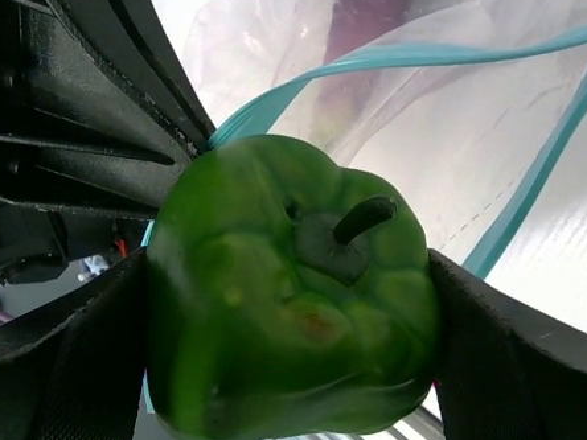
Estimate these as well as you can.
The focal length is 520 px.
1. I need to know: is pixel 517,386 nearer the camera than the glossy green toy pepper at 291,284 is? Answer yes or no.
yes
